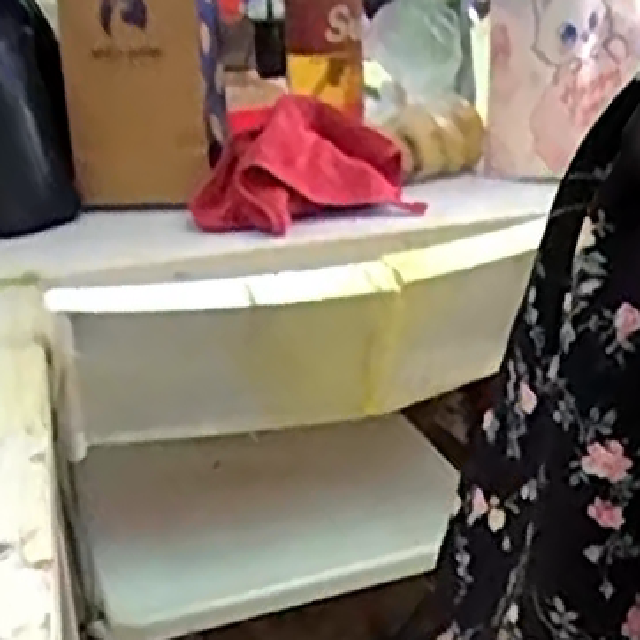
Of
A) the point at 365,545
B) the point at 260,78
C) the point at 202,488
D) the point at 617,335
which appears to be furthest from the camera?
the point at 260,78

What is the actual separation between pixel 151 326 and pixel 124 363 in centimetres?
3.2

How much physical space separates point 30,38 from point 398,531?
0.564 meters

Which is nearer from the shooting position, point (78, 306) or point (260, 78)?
point (78, 306)

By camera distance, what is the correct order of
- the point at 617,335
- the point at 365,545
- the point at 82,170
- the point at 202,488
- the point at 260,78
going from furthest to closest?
the point at 260,78
the point at 202,488
the point at 365,545
the point at 82,170
the point at 617,335

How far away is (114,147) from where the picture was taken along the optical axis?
95.4 centimetres

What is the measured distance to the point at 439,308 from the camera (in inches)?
33.80

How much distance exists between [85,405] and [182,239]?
0.222m

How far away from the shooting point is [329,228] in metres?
0.936

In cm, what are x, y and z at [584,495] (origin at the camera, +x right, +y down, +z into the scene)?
(5.7, 3.8, 23.8)

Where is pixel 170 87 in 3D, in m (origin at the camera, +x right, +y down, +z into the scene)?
(-0.128, -0.198, 0.964)

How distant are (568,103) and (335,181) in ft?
0.717

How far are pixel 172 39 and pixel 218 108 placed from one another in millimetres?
81

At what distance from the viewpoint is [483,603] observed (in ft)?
0.973

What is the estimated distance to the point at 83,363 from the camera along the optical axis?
2.429ft

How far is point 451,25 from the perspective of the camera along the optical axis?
1.137 meters

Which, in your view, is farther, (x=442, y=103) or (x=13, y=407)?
(x=442, y=103)

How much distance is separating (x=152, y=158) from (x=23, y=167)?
116mm

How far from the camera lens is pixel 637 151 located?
0.813 feet

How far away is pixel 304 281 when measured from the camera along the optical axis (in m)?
0.752

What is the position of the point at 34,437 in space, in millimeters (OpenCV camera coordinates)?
(-154, 63, 592)

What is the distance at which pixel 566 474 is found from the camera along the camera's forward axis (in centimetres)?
24.1

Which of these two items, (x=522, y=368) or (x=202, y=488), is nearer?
(x=522, y=368)
